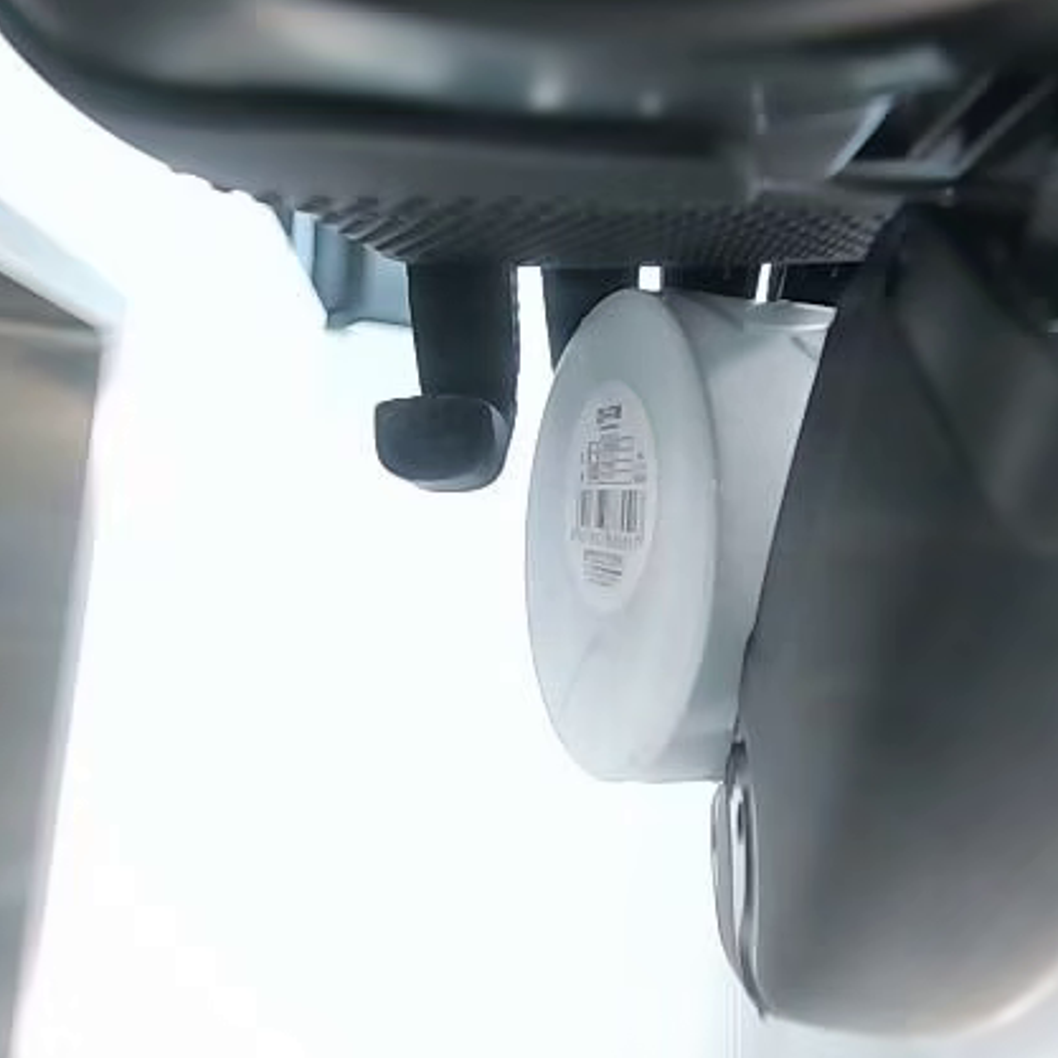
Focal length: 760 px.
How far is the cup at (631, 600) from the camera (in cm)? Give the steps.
Physical size: about 5.9 cm
Endpoints: (591, 772), (703, 295)
Size in the image = sqrt((703 - 591)^2 + (772 - 295)^2) = 490 px
Depth = focal length * physical size / size in the image = 760 * 5.9 / 490 = 9.2 cm
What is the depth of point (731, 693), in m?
0.079
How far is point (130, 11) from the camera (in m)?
0.043
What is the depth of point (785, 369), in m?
0.081
